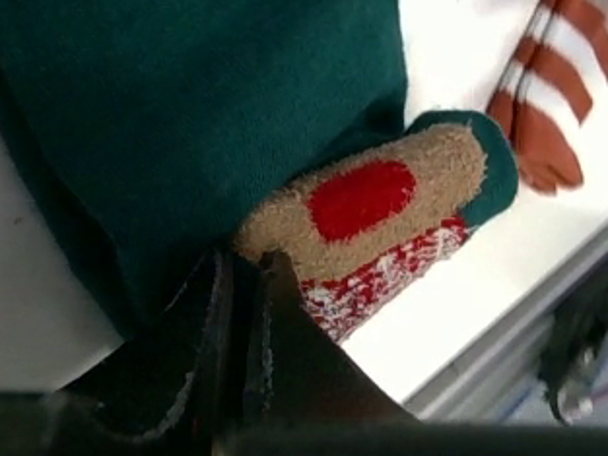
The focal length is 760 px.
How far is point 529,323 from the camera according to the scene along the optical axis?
14.31 inches

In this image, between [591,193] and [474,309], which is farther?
[591,193]

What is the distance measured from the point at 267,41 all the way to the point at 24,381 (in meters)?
0.07

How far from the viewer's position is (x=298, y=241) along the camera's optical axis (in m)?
0.15

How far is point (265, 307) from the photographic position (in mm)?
109

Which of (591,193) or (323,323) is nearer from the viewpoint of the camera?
(323,323)

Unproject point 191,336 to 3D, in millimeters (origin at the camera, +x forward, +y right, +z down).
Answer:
(98, -14, 14)

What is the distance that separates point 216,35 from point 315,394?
0.07 m

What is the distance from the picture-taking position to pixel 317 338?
0.324ft

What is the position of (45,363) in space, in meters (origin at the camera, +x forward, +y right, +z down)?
(0.139, -0.047, 0.025)

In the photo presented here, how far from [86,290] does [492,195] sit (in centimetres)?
8.5

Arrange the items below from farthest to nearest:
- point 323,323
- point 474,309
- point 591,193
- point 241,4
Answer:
point 591,193 → point 474,309 → point 323,323 → point 241,4

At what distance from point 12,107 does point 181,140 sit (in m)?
0.03

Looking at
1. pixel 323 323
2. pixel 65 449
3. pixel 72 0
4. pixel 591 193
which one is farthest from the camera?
pixel 591 193

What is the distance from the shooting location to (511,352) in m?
0.36

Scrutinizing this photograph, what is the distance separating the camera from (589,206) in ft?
1.23

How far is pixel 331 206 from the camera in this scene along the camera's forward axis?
0.488 ft

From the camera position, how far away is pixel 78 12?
4.27 inches

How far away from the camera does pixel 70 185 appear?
0.12 meters

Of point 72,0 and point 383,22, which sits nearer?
point 72,0

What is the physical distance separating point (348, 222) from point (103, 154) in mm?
51

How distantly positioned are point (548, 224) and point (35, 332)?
10.02 inches

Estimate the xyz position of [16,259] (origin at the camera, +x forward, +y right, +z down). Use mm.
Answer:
(123, -47, 5)
